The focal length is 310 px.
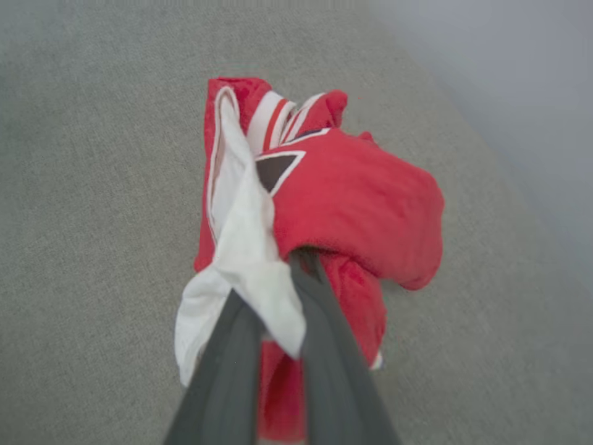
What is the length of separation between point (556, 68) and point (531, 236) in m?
0.237

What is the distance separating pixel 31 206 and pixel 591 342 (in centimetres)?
48.8

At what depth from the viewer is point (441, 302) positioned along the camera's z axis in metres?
0.244

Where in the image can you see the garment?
(340,198)

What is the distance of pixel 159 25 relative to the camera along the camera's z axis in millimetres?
280

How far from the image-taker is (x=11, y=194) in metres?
0.219

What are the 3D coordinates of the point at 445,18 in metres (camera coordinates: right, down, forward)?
(0.227, -0.312, 0.459)

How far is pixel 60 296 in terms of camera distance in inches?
8.02

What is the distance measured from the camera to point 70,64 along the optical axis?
0.254 meters

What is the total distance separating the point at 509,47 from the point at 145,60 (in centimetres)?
45.6

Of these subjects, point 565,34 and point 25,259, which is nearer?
point 25,259

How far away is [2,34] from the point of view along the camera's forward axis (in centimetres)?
25.7

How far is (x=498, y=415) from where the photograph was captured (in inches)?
8.91

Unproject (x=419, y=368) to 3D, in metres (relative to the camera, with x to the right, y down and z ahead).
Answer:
(0.089, 0.107, 0.224)

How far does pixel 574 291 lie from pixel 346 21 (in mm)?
359

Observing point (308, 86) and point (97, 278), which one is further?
point (308, 86)

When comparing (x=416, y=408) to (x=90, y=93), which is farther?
(x=90, y=93)

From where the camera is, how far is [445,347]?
0.765 ft
